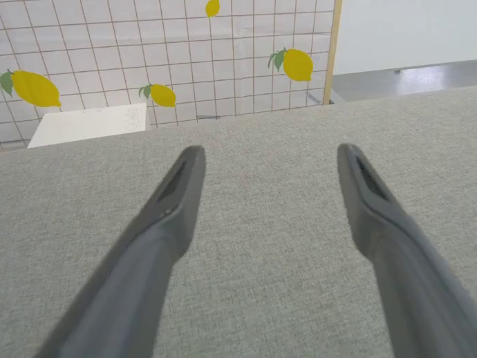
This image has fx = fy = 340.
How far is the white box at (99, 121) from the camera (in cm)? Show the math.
Actual size ≈ 22.4 cm
Edges: (35, 131), (146, 114)
Size in pixels = √((146 - 35)² + (131 - 114)²) = 112 px
Depth = focal length × actual size / size in pixels = 340 × 22.4 / 112 = 68.0 cm
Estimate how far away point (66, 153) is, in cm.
27.5
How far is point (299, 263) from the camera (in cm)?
17.7
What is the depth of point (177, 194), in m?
0.086
